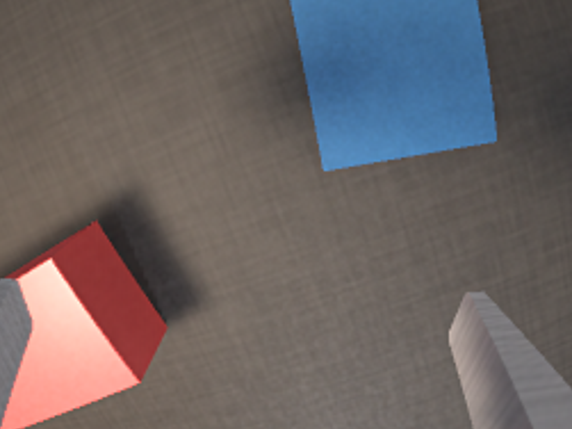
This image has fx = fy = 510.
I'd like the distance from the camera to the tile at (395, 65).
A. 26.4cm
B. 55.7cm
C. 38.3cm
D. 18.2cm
D

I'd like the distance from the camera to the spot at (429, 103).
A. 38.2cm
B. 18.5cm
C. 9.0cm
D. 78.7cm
B

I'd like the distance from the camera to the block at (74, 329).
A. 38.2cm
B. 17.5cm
B

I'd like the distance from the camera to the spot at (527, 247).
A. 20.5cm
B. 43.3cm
A

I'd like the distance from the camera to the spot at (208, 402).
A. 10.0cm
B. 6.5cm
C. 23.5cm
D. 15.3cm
C

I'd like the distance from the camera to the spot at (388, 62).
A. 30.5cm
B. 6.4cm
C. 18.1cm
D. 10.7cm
C

